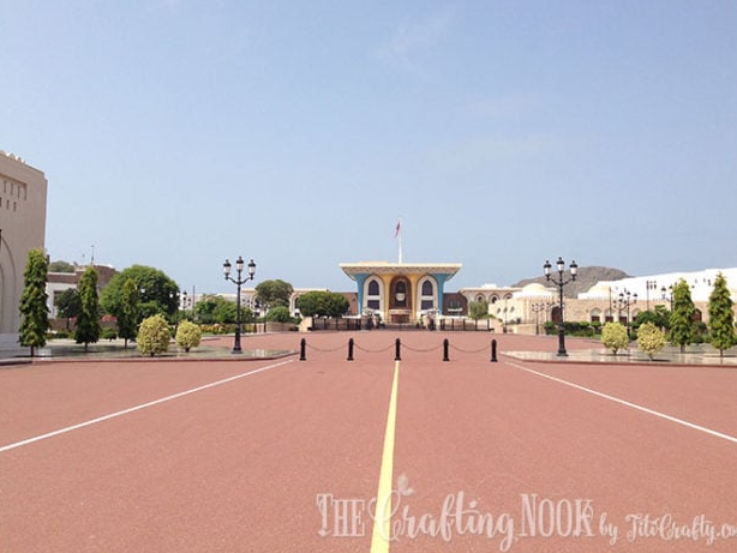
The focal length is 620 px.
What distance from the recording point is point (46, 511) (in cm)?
514

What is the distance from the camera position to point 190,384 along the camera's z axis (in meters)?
15.5

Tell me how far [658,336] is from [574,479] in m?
21.2

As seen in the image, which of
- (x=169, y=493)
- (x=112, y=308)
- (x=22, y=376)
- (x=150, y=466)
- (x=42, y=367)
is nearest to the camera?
(x=169, y=493)

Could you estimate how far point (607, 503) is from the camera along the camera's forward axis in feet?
17.6

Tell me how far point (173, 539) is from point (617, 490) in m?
3.95

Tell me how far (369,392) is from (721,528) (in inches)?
368

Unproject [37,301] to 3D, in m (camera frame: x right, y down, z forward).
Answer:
(-13.78, 1.05, 25.97)

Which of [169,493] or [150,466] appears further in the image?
[150,466]

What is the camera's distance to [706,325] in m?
71.6

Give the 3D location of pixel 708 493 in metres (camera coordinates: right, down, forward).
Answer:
(3.14, 2.00, 5.68)

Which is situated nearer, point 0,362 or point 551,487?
point 551,487

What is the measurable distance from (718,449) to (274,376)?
12.5m

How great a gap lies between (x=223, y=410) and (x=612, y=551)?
7751 mm

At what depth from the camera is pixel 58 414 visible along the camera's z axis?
34.4ft

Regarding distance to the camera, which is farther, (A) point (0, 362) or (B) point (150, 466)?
(A) point (0, 362)

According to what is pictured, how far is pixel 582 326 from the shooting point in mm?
69211

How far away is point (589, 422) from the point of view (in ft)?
31.7

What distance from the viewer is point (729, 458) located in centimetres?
713

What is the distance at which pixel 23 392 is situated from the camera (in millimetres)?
13769

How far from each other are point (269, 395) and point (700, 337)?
4056cm

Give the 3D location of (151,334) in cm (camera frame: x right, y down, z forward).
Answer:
(-890, 237, 2557)

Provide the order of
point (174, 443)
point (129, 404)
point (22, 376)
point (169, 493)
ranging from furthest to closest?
point (22, 376), point (129, 404), point (174, 443), point (169, 493)
